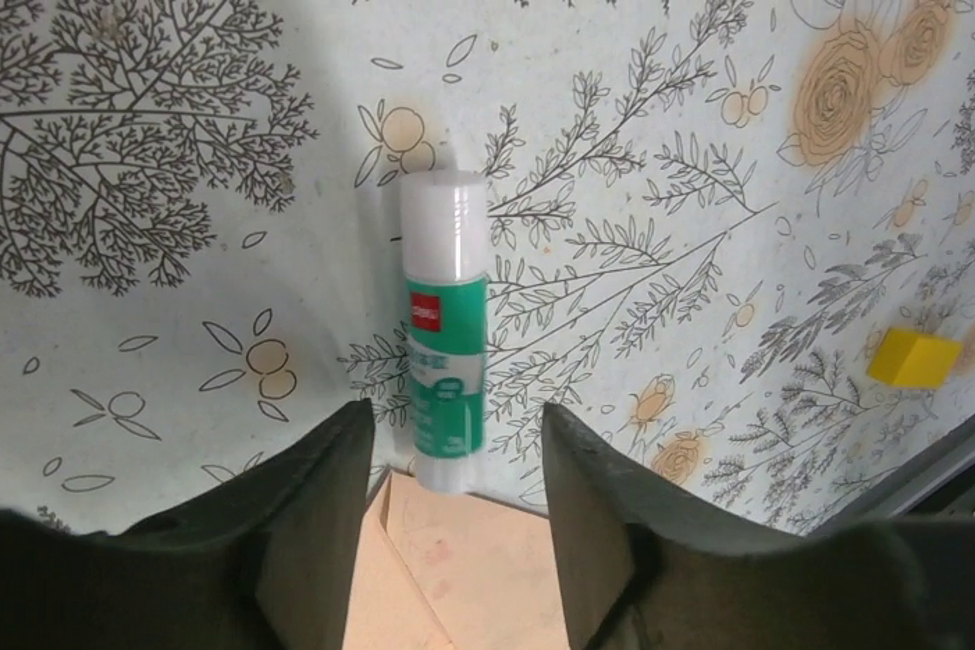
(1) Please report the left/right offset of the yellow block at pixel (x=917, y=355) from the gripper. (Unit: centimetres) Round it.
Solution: 21 centimetres right.
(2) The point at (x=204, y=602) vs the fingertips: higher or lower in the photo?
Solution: Lower.
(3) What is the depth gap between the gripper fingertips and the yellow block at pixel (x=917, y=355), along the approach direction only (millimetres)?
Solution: 87 millimetres.
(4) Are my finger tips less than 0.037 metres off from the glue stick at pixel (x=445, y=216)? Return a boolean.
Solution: False
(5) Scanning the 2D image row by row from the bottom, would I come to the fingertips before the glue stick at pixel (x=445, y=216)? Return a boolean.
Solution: True.
